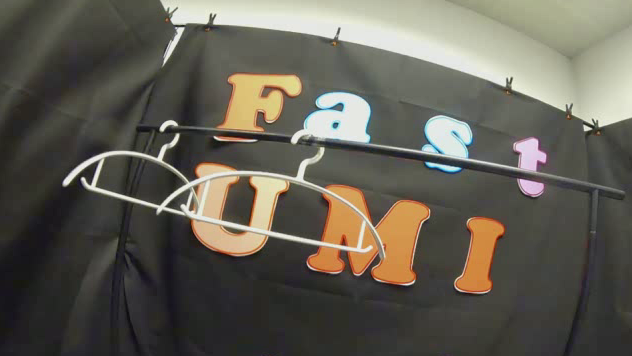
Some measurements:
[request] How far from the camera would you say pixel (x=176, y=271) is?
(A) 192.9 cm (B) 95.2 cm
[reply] B
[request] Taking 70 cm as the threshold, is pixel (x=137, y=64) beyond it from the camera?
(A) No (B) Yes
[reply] B
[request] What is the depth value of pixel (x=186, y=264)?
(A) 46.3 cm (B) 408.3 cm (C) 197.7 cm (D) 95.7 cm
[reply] D
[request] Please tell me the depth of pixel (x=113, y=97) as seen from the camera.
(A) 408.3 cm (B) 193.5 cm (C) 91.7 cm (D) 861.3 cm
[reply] C
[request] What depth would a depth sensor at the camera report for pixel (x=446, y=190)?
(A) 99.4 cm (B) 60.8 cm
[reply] A
